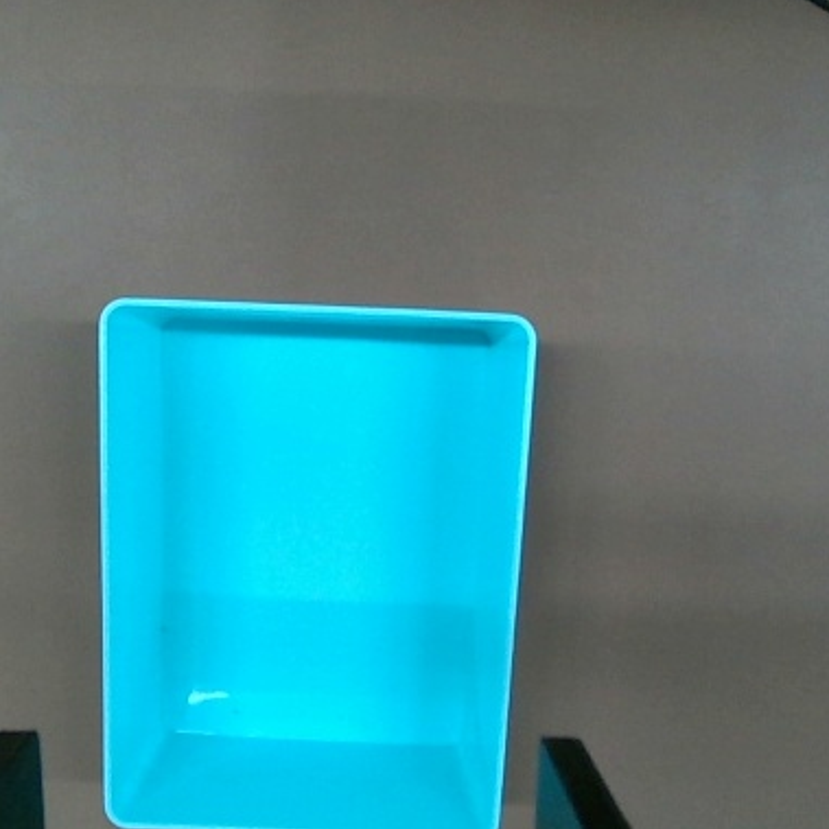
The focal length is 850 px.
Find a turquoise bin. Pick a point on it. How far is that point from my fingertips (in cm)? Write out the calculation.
Where the fingertips would meet: at (297, 755), depth ~ 16.4 cm
Turquoise bin: at (316, 464), depth ~ 55.9 cm
Ahead = object depth - fingertip depth = 55.9 - 16.4 = 39.5 cm
Right of the fingertips ~ -1.4 cm
Down from the fingertips ~ -4.8 cm
Distance = sqrt(ahead**2 + right**2 + down**2) = sqrt(39.5**2 + (-1.4)**2 + (-4.8)**2) = 39.8 cm
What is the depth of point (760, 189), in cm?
52.8
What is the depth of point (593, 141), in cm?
52.7
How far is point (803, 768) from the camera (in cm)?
58.3
